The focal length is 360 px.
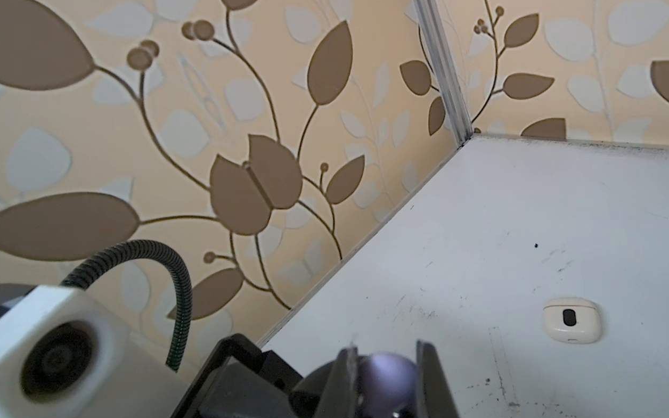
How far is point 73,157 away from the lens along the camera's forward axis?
0.484 m

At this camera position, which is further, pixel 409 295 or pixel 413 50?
pixel 413 50

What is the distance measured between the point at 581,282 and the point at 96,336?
0.459m

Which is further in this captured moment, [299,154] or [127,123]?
[299,154]

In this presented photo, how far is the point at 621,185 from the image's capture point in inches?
18.65

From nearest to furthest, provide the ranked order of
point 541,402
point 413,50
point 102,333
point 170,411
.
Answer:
point 102,333, point 170,411, point 541,402, point 413,50

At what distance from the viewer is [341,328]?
542mm

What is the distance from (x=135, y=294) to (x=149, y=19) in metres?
0.350

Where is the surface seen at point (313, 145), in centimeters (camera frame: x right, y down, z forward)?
(-3.2, -11.0, 64.8)

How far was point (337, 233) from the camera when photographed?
2.346 ft

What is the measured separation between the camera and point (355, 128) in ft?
2.256

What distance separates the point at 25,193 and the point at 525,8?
0.752 meters

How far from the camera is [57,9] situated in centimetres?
44.2

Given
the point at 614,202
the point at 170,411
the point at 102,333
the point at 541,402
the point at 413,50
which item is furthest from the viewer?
the point at 413,50

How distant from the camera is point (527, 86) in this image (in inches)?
25.00

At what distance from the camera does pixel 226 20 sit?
0.532m

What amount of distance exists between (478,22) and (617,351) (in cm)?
56.2

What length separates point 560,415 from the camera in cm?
32.7

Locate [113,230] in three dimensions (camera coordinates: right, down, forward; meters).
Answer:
(-0.283, 0.021, 0.525)

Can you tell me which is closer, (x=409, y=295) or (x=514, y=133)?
(x=409, y=295)

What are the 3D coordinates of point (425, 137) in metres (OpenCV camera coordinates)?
(0.214, -0.156, 0.792)

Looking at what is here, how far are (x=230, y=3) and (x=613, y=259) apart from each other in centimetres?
61.3

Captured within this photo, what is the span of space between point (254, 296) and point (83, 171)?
30.1 cm
